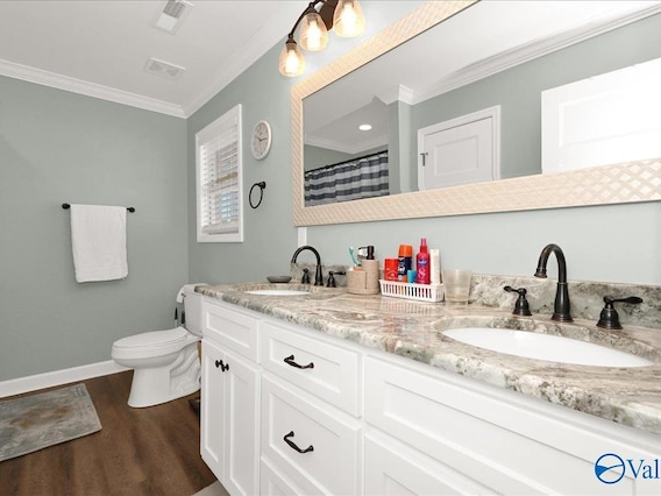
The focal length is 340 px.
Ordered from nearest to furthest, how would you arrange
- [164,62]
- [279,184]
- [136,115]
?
1. [279,184]
2. [164,62]
3. [136,115]

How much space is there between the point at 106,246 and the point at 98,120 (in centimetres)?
109

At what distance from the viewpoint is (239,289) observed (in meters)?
1.69

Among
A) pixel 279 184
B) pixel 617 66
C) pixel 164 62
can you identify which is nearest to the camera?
pixel 617 66

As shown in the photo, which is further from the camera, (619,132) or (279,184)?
(279,184)

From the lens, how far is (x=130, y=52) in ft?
8.25

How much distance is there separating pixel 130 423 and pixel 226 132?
85.1 inches

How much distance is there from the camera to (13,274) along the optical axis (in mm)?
2695

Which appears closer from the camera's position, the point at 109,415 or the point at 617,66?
the point at 617,66

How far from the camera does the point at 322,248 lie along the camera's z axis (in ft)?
6.13

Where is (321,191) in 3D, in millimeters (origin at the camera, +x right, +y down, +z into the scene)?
(-44, -301, 1840)

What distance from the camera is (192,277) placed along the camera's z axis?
3.45 m

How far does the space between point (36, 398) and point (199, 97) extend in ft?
8.86

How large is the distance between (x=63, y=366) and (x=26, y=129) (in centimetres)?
189

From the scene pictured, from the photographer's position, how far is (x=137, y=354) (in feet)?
7.37

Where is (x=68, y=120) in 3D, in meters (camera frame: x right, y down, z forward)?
(-2.16, -1.05, 2.92)

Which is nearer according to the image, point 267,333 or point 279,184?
point 267,333

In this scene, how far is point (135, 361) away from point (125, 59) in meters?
2.17

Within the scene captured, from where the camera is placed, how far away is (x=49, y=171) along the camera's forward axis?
2830mm

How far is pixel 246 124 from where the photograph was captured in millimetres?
2542

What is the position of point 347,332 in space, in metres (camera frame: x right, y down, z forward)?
(0.04, 0.20, 0.82)

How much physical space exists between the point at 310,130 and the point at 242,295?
3.27 feet

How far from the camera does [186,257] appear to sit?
3532 mm
